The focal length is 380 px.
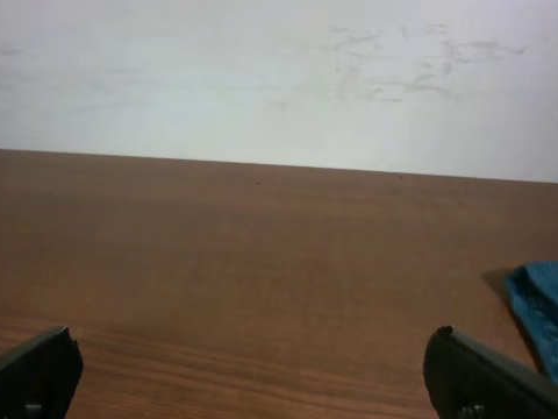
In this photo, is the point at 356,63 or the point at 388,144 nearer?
the point at 356,63

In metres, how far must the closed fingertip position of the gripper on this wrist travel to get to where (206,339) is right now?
0.231

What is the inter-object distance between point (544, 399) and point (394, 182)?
0.546 m

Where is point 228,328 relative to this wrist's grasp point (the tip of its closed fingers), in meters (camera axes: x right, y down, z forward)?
(-0.036, 0.067, 0.224)

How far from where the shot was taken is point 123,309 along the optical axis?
0.333 meters

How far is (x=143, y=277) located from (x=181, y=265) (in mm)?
41

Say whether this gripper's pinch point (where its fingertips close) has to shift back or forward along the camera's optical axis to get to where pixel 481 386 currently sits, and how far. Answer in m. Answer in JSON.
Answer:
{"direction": "back", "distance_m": 0.018}

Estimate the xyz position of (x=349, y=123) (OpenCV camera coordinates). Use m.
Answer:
(0.107, -0.131, 0.588)

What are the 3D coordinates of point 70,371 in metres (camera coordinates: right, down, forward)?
(-0.052, 0.041, 0.090)

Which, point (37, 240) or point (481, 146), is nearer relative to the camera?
point (37, 240)

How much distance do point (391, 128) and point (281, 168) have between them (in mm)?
178

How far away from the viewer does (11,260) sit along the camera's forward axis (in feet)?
1.263

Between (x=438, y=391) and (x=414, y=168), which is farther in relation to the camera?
(x=414, y=168)

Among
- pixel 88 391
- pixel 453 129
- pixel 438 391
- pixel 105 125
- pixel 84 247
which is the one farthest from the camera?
pixel 105 125

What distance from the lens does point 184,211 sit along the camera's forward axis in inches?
19.23

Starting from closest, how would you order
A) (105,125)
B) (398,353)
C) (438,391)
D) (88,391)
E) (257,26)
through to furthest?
1. (438,391)
2. (88,391)
3. (398,353)
4. (257,26)
5. (105,125)

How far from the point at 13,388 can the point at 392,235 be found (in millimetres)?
430

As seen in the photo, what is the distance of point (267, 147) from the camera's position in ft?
2.029

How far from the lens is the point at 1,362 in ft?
0.218

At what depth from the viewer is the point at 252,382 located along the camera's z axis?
276mm

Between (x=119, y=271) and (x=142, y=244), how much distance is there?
50mm

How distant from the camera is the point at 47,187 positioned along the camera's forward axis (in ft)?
1.757

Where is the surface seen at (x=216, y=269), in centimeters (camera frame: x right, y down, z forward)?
(-6.5, 6.2, 38.7)

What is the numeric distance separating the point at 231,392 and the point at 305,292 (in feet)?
0.406

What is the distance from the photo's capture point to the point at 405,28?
519 mm

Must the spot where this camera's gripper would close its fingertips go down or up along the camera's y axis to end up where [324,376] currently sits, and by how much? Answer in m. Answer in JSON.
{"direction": "down", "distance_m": 0.090}

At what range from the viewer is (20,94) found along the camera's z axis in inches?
24.25
